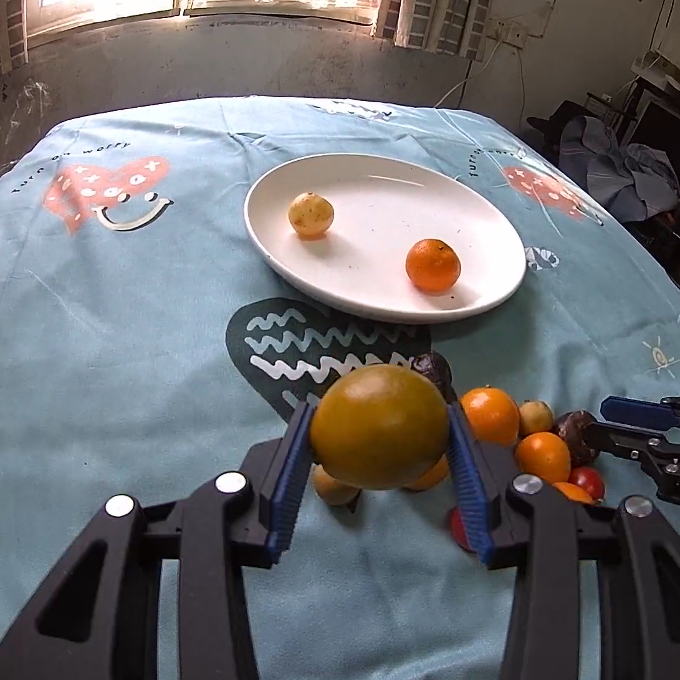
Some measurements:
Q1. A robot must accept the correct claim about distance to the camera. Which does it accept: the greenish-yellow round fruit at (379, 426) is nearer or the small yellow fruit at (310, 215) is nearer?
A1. the greenish-yellow round fruit is nearer

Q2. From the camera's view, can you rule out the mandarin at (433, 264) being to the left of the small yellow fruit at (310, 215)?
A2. yes

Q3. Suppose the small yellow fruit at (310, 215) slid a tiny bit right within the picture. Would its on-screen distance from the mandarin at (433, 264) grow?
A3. no

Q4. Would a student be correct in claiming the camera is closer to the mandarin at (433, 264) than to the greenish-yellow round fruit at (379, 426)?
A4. no

